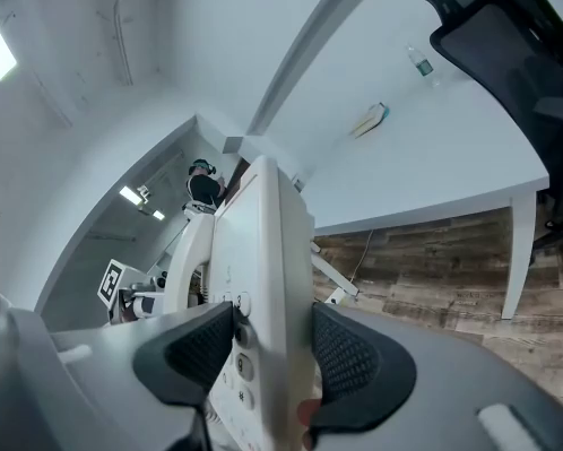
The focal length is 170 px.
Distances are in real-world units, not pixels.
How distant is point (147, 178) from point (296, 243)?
179.78 inches

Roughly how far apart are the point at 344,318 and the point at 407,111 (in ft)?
2.983

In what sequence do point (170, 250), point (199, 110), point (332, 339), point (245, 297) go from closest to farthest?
point (332, 339)
point (245, 297)
point (199, 110)
point (170, 250)

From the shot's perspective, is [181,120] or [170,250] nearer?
[181,120]

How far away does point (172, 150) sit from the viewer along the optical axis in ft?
11.175

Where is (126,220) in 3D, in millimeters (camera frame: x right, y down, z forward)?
(-5005, -130, 4336)

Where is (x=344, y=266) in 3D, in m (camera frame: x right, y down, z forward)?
(0.528, 0.342, 1.380)

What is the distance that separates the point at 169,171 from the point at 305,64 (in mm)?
4089

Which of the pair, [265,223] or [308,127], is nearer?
[265,223]

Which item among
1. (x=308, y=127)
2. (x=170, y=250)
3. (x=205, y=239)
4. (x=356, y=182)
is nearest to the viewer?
(x=205, y=239)

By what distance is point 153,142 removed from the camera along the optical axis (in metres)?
1.536

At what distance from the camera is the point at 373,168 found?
53.3cm

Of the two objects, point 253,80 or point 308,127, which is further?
point 308,127

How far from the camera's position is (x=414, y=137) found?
0.432 metres

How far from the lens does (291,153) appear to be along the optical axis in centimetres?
196.7

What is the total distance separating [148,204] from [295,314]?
5.615m

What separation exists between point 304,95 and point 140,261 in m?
7.369

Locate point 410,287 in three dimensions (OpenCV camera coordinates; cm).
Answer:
(73.2, 35.1, 81.3)

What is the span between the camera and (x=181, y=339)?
52 mm

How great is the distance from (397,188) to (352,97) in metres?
1.128

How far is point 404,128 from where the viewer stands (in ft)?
1.710

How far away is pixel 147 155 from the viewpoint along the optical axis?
155.4 cm

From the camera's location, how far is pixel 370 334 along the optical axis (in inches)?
2.29
